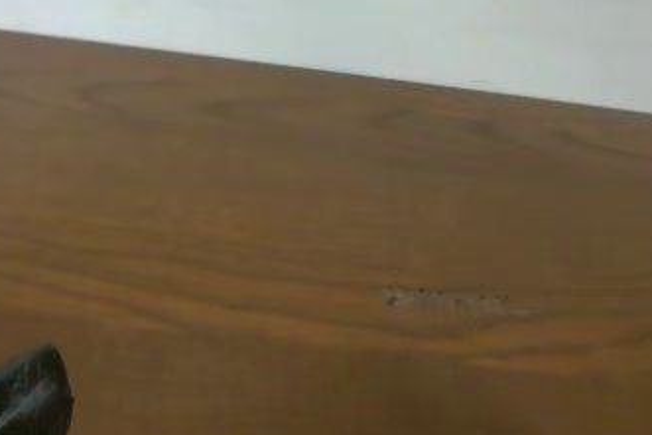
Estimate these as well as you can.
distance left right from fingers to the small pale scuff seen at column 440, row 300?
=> Around 3.4 cm right.
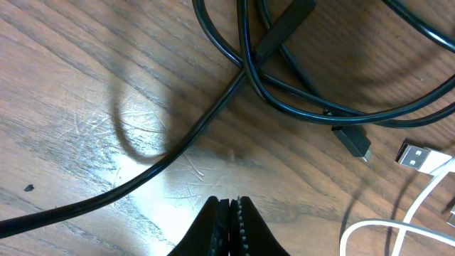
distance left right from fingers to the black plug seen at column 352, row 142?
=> Around 6.4 cm right.
